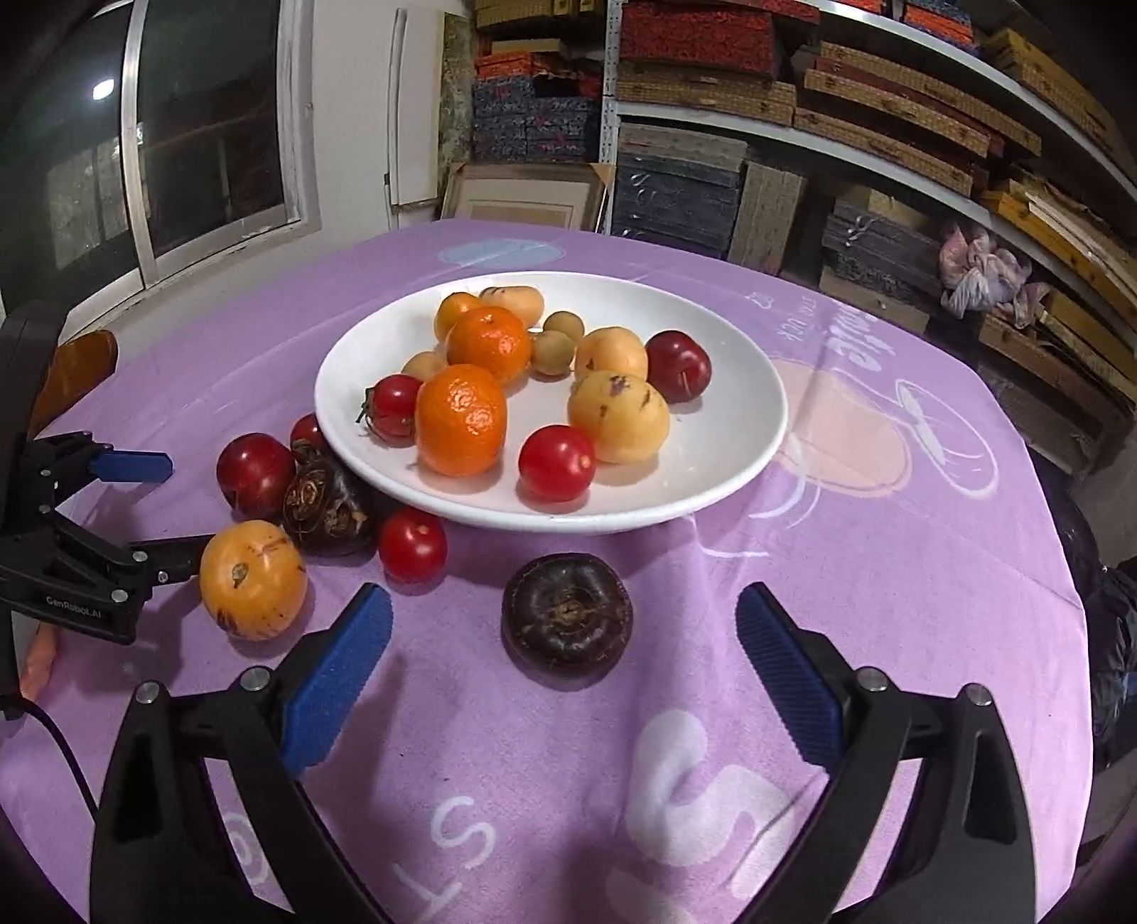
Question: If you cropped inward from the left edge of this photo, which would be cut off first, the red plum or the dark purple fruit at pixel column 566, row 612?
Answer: The red plum

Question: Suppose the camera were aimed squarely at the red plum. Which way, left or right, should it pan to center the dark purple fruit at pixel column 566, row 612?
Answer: Right

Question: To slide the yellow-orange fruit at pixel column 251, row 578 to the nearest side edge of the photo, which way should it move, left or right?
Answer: Left

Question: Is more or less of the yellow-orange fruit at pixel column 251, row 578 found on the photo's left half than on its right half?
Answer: More

